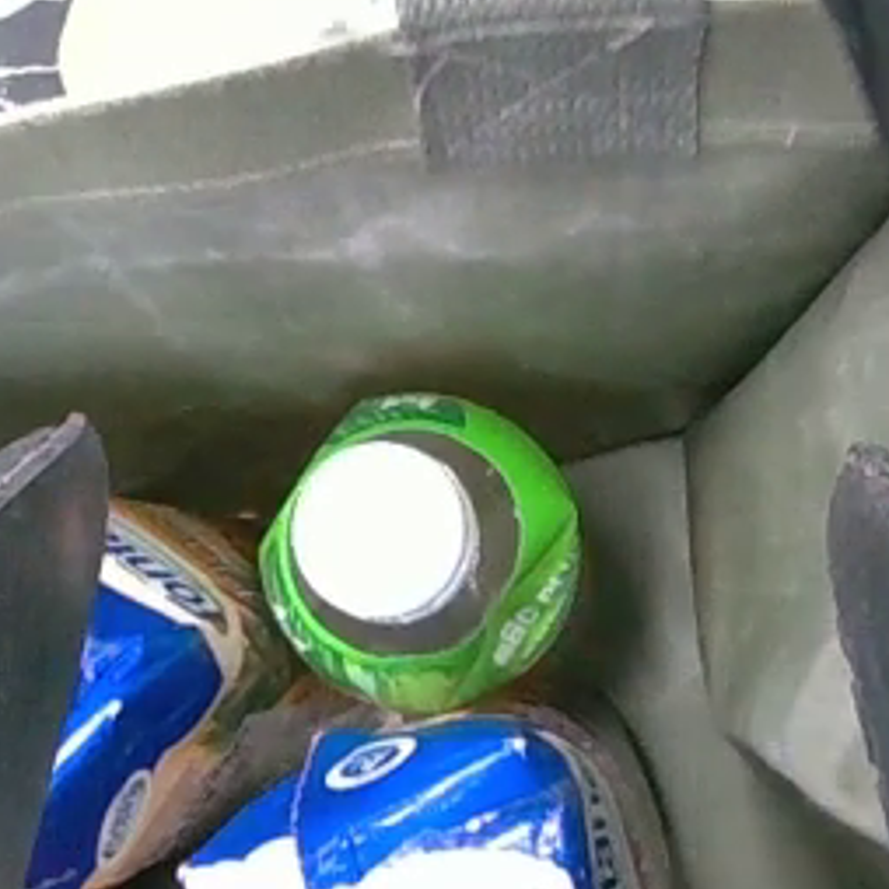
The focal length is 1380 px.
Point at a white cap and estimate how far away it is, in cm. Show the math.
Pixel: (379, 519)
Endpoints: (292, 532), (477, 532)
Apparent size = 477 − 292 = 185 px
Real size ≈ 3.1 cm
Distance = focal length × real size ÷ apparent size = 1380 × 3.1 ÷ 185 = 23.1 cm
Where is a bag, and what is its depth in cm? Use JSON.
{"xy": [596, 204], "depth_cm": 20.9}
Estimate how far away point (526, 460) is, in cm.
26.9
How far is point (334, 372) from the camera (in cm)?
29.3
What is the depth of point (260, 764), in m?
0.313
